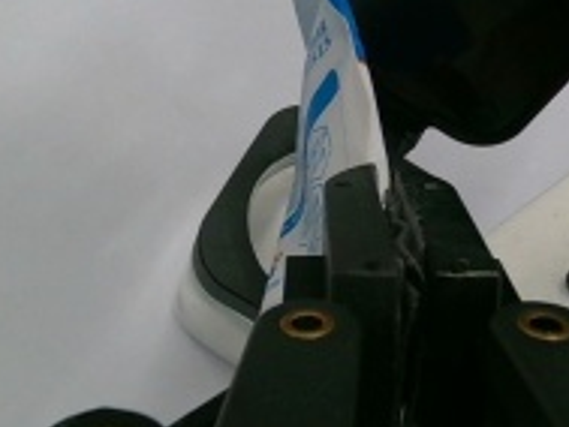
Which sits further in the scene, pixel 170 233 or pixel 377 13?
pixel 170 233

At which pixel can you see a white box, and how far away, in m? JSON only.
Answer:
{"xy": [230, 284], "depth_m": 0.193}

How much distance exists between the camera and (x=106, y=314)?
261 mm

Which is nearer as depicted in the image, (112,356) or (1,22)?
(112,356)

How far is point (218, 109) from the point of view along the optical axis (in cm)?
30.9

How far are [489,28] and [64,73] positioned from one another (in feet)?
0.630

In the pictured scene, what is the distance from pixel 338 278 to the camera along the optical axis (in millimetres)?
83

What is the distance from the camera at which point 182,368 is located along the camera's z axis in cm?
26.0

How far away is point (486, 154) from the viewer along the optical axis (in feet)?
1.103

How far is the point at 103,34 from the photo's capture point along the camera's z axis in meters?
0.310

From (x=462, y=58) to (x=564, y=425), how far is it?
0.157 meters

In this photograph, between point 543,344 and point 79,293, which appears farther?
point 79,293

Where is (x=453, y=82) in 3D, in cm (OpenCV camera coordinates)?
(5.4, -4.2, 20.5)

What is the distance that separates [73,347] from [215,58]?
0.150 meters

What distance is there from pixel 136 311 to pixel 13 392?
0.052m

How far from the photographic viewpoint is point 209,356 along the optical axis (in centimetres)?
26.4

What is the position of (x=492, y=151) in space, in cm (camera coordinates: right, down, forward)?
(11.0, -3.2, 33.9)

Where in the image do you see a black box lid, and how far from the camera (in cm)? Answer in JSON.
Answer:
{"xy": [480, 7], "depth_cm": 18.6}

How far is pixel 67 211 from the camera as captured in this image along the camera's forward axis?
273 millimetres
